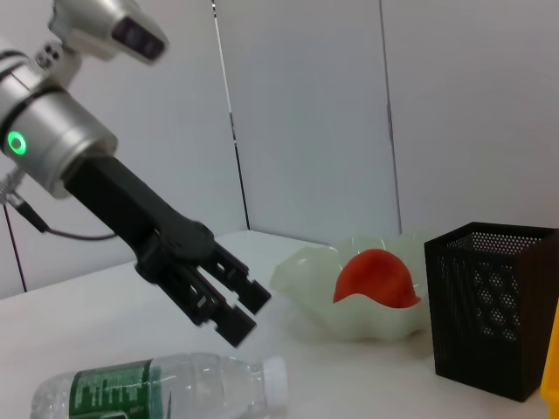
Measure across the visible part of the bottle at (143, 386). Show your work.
True span ≈ 17.6 cm
Edges: (39, 386), (286, 386)
Span in the image = 286 - 39 = 247 px
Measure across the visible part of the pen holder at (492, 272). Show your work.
True span ≈ 13.2 cm
Edges: (491, 224), (491, 392)
Span in the image = 392 - 224 = 168 px
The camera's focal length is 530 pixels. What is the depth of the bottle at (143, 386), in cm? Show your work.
Distance from the camera = focal length * true span / span in the image = 530 * 17.6 / 247 = 37.8 cm
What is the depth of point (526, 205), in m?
0.566
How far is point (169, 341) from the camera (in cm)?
56.2
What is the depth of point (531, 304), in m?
0.366
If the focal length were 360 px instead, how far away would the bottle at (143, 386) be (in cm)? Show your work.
Distance from the camera = focal length * true span / span in the image = 360 * 17.6 / 247 = 25.7 cm
